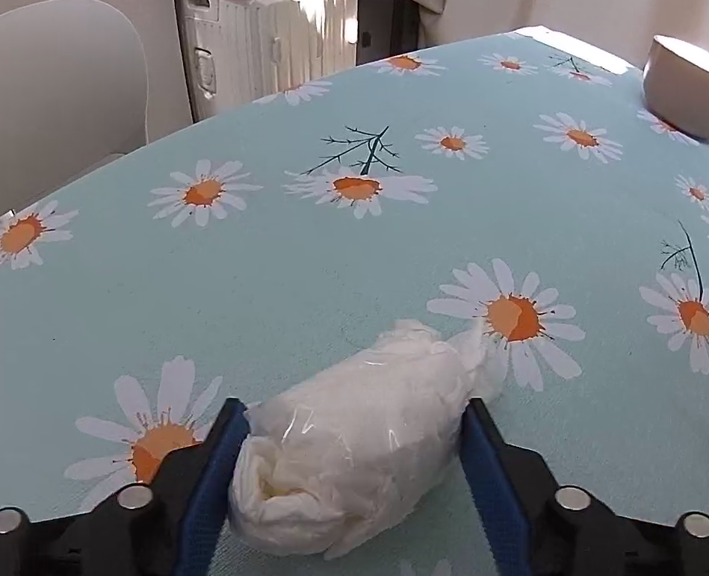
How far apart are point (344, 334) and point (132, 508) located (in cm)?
10.2

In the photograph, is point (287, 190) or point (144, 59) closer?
point (287, 190)

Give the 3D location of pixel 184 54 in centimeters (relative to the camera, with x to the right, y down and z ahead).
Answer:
(-40.2, -55.4, 94.0)

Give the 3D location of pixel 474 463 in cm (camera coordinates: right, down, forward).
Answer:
(2.8, 4.1, 10.1)

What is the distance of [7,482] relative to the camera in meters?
0.112

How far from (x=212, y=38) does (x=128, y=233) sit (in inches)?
32.61

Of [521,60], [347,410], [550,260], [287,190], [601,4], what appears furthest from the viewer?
[601,4]

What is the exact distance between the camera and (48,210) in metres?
0.206

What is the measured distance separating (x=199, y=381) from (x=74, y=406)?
1.87 inches

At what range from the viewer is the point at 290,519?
8.7 centimetres

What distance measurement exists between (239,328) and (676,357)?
176 mm

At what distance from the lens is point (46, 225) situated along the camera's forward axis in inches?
7.80

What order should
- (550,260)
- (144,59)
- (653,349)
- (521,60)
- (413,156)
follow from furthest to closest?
1. (144,59)
2. (521,60)
3. (413,156)
4. (550,260)
5. (653,349)

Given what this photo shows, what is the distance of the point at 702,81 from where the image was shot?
26.9cm

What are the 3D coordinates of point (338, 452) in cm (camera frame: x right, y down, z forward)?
(-0.3, 3.4, 9.2)

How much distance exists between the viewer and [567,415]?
0.141 meters

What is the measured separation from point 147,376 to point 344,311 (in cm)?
7.4

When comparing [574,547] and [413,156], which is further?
[413,156]

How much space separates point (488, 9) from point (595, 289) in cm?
92.9

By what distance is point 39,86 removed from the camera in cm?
43.8

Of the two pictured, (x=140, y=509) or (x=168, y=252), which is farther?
(x=168, y=252)

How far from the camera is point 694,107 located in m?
0.289

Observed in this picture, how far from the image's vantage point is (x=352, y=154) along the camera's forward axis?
9.52 inches
